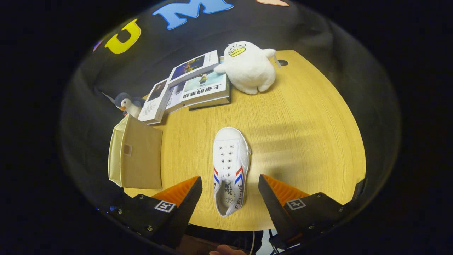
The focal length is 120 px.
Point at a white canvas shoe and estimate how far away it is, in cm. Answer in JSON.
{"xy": [230, 169], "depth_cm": 23.6}
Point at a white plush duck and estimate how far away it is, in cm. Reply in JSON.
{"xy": [247, 67], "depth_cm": 26.3}
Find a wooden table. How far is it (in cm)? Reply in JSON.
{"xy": [301, 135], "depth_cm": 26.3}
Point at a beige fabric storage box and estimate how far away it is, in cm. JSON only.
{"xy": [136, 157], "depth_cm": 27.4}
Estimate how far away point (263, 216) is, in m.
0.21
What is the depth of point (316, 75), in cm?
30.6
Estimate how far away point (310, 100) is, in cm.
28.5
